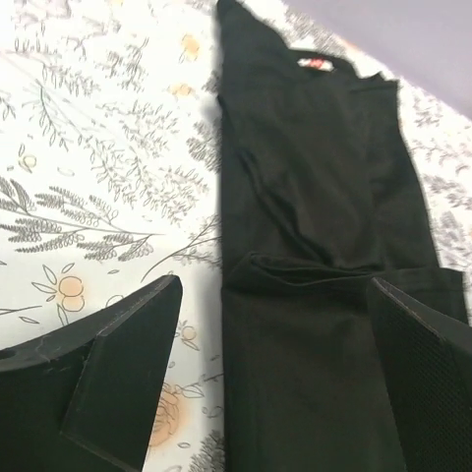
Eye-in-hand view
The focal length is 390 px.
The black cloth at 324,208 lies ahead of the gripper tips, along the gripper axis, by 4.6in.
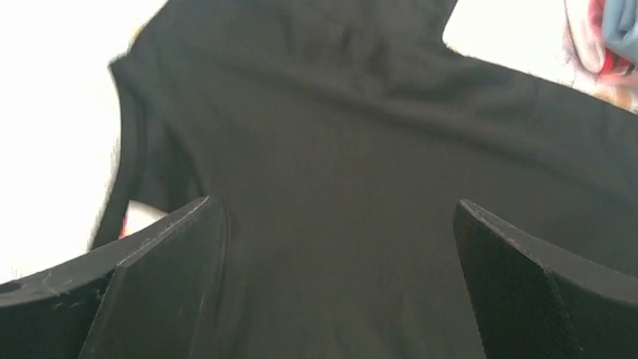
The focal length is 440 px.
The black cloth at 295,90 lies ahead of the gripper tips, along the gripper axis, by 5.6in.
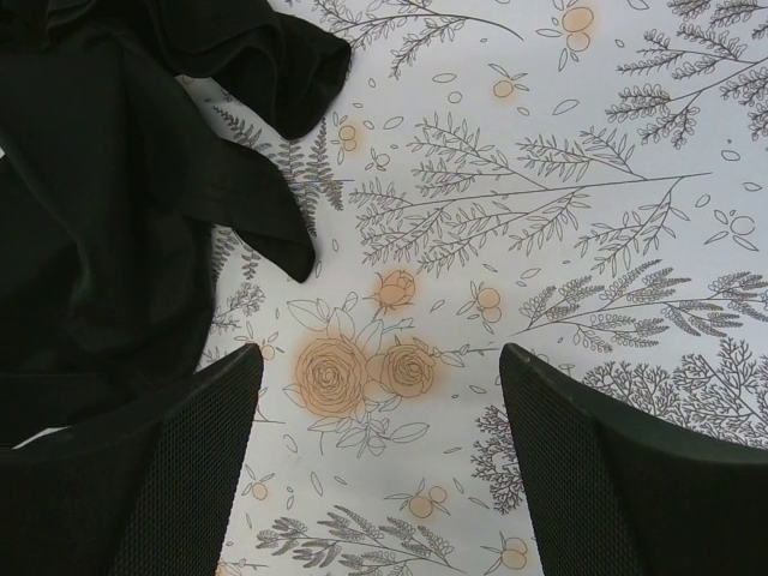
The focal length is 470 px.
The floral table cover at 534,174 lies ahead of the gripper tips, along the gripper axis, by 3.8in.
